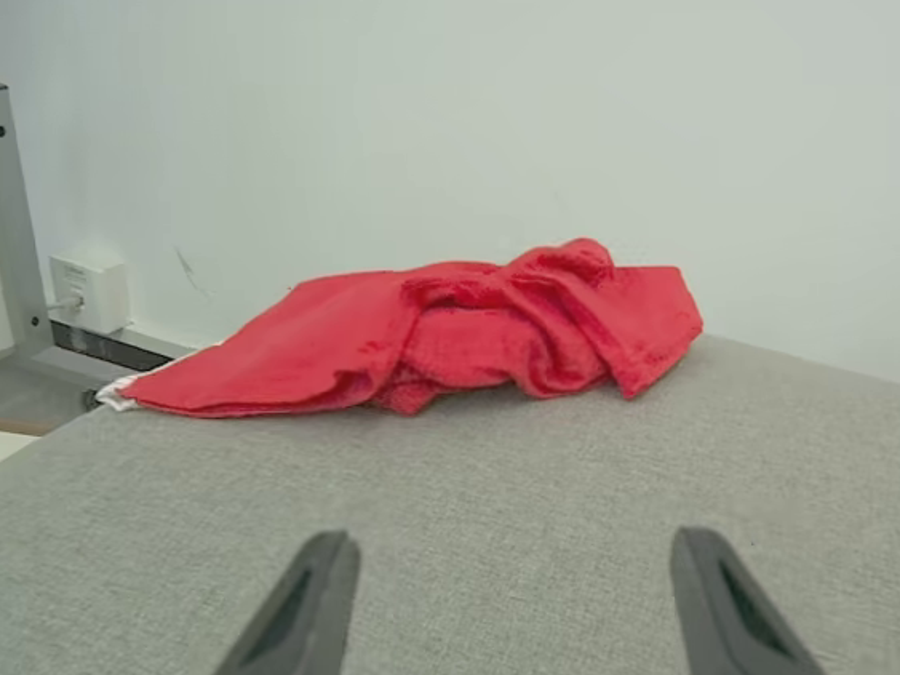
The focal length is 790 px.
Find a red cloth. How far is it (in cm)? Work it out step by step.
Position in the image: (549, 322)
Edges: (405, 272), (415, 411)
Span in pixels = sqrt((415 - 405)**2 + (411 - 272)**2) = 139 px
Real span ~ 6.2 cm
Depth = focal length * real span / span in pixels = 790 * 6.2 / 139 = 35.2 cm
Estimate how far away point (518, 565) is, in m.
0.28
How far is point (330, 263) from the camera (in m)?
0.90
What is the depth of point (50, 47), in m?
0.91
